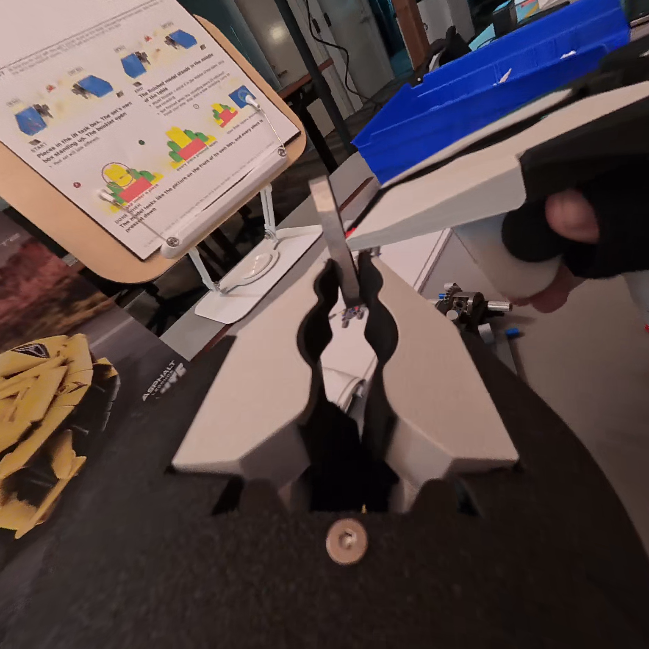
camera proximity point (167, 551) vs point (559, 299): point (167, 551)
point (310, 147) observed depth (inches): 169.5
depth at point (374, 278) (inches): 4.8
